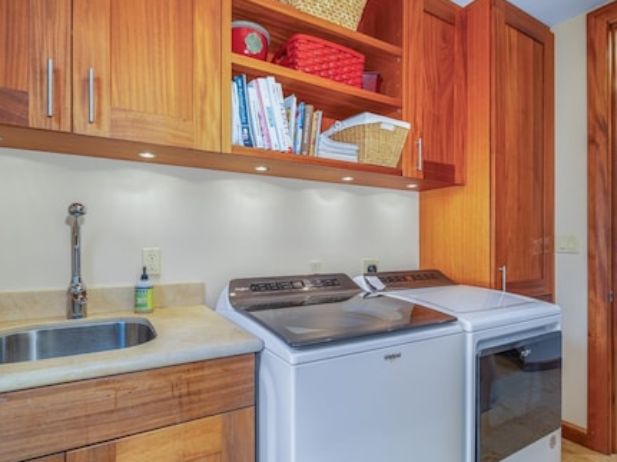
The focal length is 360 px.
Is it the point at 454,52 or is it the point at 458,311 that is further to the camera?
the point at 454,52

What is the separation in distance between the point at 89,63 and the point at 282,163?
0.73 meters

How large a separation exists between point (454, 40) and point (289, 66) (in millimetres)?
1009

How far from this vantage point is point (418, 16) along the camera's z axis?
1775 mm

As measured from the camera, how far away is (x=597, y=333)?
6.78 feet

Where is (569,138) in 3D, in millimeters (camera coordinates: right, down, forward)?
(1517, -546, 2187)

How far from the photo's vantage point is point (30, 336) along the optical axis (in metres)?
1.15

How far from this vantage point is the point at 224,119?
1244 millimetres

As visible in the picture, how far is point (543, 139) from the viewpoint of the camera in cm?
219

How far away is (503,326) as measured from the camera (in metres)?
1.41

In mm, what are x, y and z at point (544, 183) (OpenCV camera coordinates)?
(1380, -279, 2189)

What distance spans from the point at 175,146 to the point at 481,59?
5.38ft

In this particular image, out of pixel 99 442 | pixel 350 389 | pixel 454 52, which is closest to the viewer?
pixel 99 442

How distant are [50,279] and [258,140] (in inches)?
36.5

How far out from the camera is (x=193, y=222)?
5.13ft

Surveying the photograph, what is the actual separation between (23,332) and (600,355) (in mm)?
2717

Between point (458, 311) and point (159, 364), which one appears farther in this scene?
point (458, 311)

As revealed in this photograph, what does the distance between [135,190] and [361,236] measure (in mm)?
1195

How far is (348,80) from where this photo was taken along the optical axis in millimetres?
1602

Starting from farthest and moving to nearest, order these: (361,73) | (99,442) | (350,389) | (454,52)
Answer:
1. (454,52)
2. (361,73)
3. (350,389)
4. (99,442)

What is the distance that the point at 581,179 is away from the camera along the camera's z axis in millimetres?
2133

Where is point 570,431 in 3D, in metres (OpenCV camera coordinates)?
(1.52, 1.17, 2.18)

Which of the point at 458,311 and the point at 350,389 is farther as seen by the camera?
the point at 458,311
